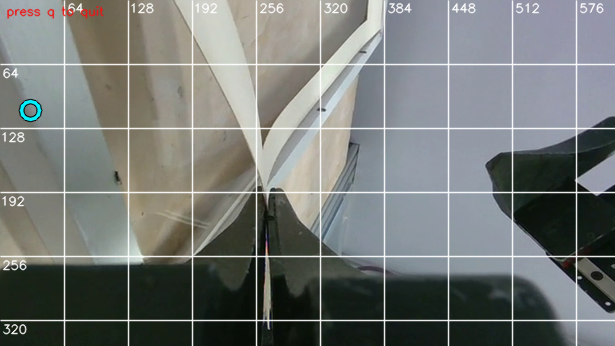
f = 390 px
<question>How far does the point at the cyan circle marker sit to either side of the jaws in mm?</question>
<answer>left 55</answer>
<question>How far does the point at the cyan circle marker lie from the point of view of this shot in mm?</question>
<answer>91</answer>
